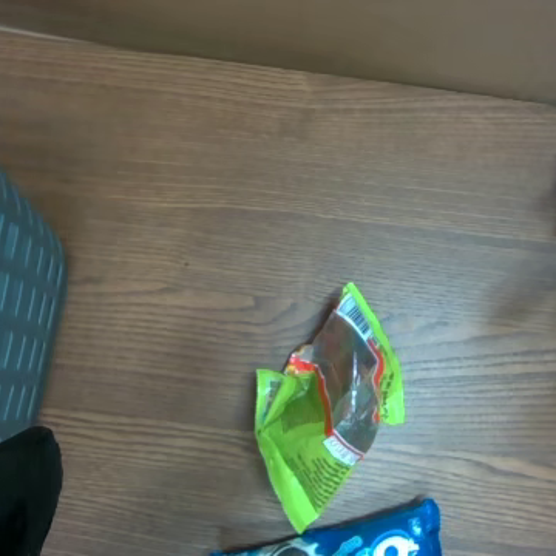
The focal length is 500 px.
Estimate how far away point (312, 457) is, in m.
0.40
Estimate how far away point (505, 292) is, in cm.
49.8
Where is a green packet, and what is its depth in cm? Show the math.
Location: (326, 402)
Opposite edges: (266, 465), (390, 344)
Size in pixels = √((390 − 266)² + (465 − 344)²) = 173 px
Actual size ≈ 14.6 cm
Distance from the camera = focal length × actual size / size in pixels = 500 × 14.6 / 173 = 42.2 cm
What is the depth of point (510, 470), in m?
0.46
